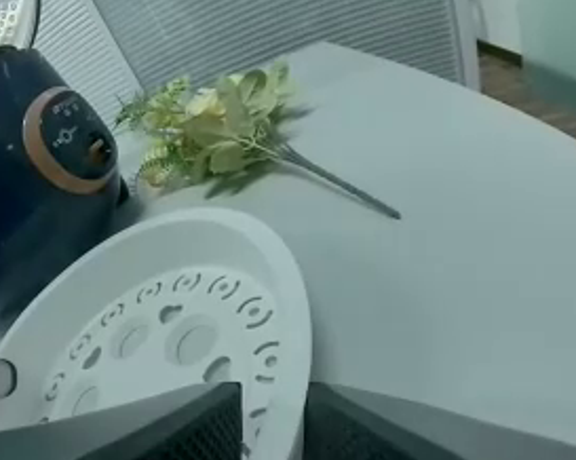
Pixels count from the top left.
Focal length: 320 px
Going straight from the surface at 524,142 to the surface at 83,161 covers 35.8 centimetres.
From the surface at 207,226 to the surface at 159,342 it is 7.1 centimetres.
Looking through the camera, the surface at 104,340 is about 17.7 centimetres away.
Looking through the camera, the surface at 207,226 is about 17.5 centimetres away.
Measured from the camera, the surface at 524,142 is 19.4 centimetres away.
